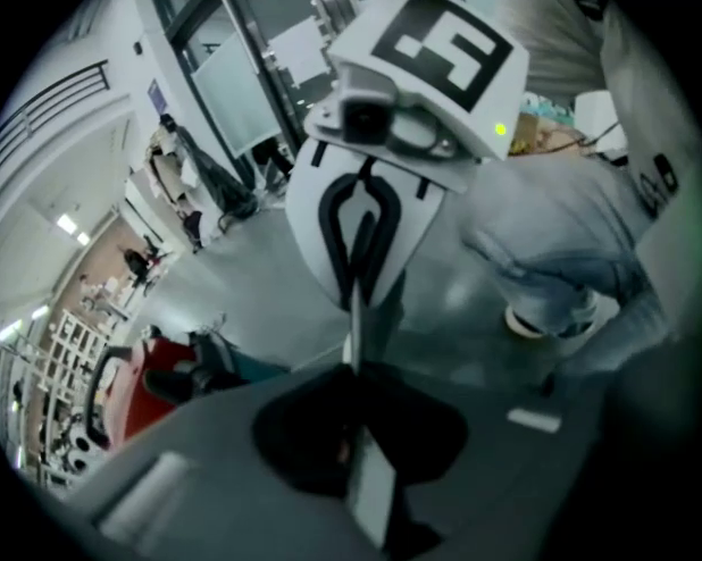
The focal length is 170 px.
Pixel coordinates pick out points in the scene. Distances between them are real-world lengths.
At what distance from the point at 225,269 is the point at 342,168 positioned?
1297 millimetres

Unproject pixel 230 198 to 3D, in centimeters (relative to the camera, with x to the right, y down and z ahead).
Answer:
(-130.4, -88.9, 151.8)

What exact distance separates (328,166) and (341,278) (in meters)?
0.085

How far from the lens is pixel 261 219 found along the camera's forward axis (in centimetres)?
144.1

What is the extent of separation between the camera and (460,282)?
1.734ft

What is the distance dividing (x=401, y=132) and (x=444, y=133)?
0.036 metres

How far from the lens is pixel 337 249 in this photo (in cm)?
12.9

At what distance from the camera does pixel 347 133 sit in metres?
0.101

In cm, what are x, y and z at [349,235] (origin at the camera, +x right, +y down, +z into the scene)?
(-0.9, -22.9, 85.6)

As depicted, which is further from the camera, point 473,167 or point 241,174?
point 241,174

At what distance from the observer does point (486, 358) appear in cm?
37.0

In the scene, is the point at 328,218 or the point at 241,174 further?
the point at 241,174

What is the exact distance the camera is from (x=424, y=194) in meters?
0.115

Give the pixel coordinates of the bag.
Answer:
(369, 500)

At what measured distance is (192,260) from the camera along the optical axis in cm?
151.5

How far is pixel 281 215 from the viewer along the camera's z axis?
1.341m

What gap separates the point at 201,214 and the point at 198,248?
408mm

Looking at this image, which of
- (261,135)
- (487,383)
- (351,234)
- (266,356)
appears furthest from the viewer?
(261,135)
